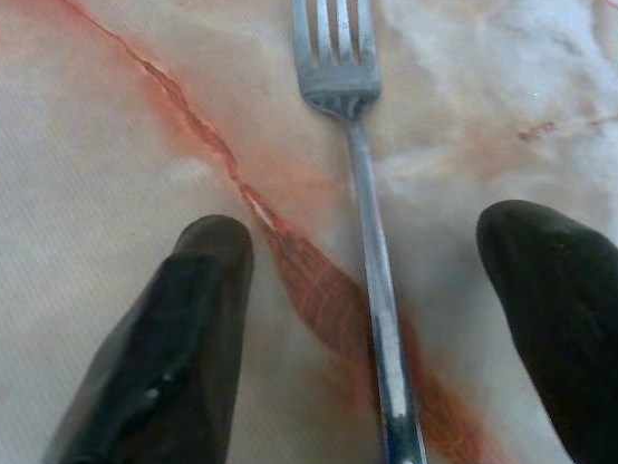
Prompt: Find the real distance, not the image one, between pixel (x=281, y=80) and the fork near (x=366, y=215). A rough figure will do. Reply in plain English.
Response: Roughly 48 mm in a straight line.

